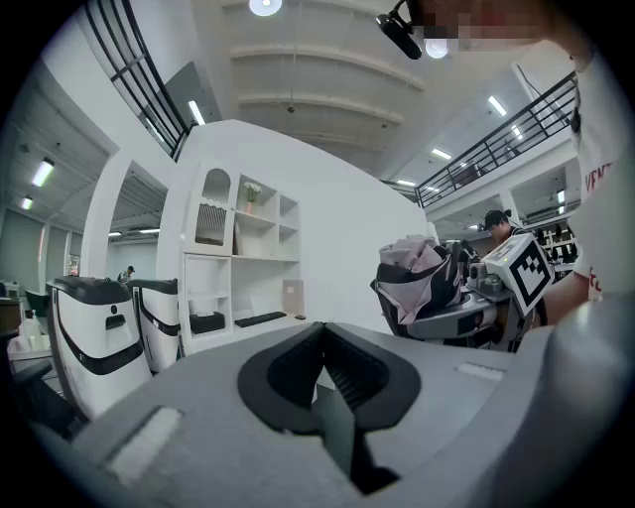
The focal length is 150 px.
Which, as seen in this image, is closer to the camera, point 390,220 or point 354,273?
point 354,273

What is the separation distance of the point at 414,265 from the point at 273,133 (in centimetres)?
263.5

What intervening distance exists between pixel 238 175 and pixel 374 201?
5.424ft

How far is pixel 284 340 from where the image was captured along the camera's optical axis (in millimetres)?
80

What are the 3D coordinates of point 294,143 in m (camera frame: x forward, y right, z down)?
(1.897, -0.381, -1.584)

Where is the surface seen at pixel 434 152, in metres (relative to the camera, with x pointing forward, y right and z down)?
(4.078, 4.160, -3.626)

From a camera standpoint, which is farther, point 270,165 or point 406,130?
point 406,130

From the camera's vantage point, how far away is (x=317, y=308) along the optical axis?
140.5cm

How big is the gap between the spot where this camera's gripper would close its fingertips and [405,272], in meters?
0.104

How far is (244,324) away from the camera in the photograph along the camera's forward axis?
3.168 ft

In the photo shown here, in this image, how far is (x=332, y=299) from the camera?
1.474 m

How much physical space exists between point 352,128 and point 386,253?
5782mm

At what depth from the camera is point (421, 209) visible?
7.009ft

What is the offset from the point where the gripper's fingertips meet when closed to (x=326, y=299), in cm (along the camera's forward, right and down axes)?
(134.4, 5.9, 42.7)

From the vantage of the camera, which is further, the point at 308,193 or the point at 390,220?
the point at 390,220

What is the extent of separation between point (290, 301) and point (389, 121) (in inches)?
230.28

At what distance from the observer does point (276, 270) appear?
1.558 metres

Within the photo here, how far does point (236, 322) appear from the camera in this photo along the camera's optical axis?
990 millimetres

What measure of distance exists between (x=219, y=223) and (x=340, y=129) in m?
5.305

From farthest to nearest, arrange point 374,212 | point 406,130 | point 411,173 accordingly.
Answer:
point 411,173 > point 406,130 > point 374,212

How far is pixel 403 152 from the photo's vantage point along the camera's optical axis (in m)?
4.252

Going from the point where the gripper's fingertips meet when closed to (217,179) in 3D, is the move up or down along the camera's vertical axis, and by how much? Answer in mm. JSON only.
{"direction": "up", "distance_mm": 543}

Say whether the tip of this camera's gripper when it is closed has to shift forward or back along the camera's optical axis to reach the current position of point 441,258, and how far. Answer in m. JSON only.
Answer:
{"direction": "forward", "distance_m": 0.038}

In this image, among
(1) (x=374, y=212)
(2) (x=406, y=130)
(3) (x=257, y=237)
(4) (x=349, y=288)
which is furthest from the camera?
(2) (x=406, y=130)

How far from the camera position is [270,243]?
1294 millimetres

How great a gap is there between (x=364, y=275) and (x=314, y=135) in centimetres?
513.5

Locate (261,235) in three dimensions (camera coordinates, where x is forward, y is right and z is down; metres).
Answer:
(1.372, -0.563, -0.150)
